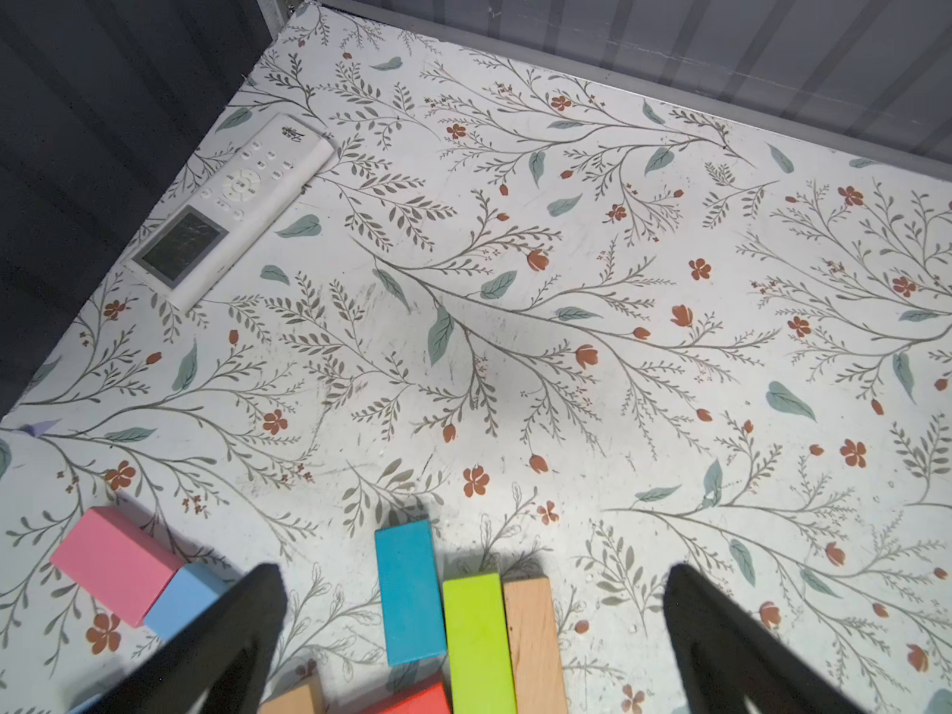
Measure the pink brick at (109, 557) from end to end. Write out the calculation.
True size ~ 6.0 cm
Opposite edges: (72, 529), (159, 595)
Size in the image = sqrt((159 - 72)**2 + (595 - 529)**2) = 109 px
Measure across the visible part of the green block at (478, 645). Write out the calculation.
True size ~ 3.0 cm
Opposite edges: (448, 648), (508, 643)
Size in the image = sqrt((508 - 448)**2 + (648 - 643)**2) = 60 px
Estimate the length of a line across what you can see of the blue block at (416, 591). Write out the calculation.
True size ~ 3.0 cm
Opposite edges: (381, 596), (439, 588)
Size in the image = sqrt((439 - 381)**2 + (596 - 588)**2) = 59 px
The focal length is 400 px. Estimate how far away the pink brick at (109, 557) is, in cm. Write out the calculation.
Distance from the camera = focal length * true size / size in the image = 400 * 6.0 / 109 = 22.0 cm
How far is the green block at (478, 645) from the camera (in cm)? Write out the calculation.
Distance from the camera = focal length * true size / size in the image = 400 * 3.0 / 60 = 20.0 cm
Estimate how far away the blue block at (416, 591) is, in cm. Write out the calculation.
Distance from the camera = focal length * true size / size in the image = 400 * 3.0 / 59 = 20.3 cm
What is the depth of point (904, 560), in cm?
22.8
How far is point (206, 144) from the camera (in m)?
0.316
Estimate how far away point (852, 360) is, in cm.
26.8
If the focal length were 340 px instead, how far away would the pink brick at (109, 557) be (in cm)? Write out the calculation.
Distance from the camera = focal length * true size / size in the image = 340 * 6.0 / 109 = 18.7 cm
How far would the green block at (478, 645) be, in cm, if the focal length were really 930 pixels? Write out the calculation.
Distance from the camera = focal length * true size / size in the image = 930 * 3.0 / 60 = 46.5 cm
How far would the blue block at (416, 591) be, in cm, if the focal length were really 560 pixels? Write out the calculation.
Distance from the camera = focal length * true size / size in the image = 560 * 3.0 / 59 = 28.5 cm
